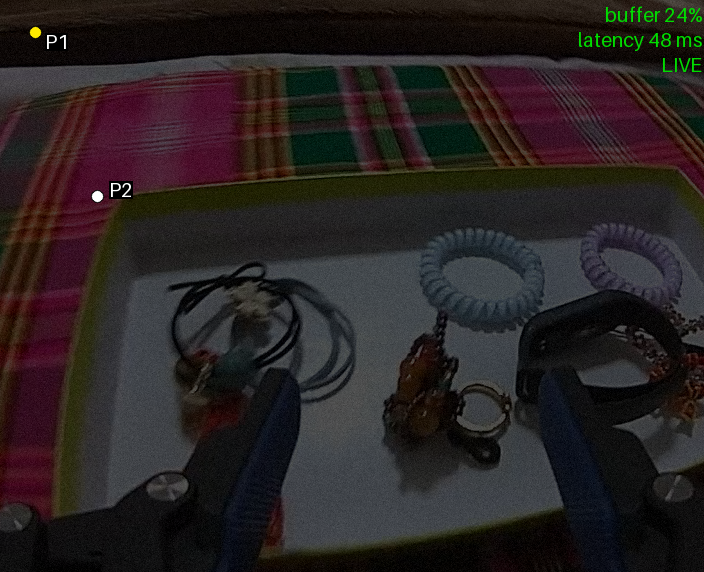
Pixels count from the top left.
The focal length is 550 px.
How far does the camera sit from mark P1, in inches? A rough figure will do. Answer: 18
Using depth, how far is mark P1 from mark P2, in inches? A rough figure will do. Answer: 13
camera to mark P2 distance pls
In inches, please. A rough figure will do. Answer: 11
